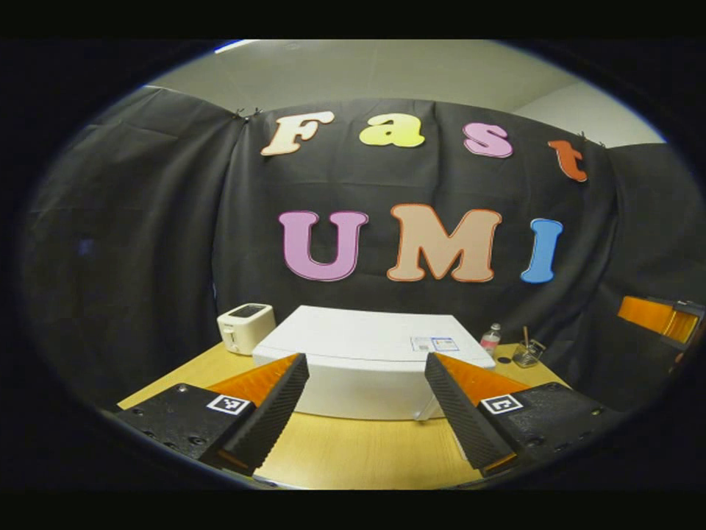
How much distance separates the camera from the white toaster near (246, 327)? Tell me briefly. From where the picture was taken, the white toaster near (246, 327) is about 0.626 meters away.
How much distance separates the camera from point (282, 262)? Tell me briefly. From where the picture was taken, point (282, 262) is about 0.797 meters away.
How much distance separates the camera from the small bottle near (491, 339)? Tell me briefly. From where the picture was taken, the small bottle near (491, 339) is about 0.589 meters away.
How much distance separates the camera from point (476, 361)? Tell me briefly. From where the picture was taken, point (476, 361) is about 0.310 meters away.
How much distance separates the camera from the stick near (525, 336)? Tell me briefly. From where the picture was taken, the stick near (525, 336) is about 0.597 meters away.
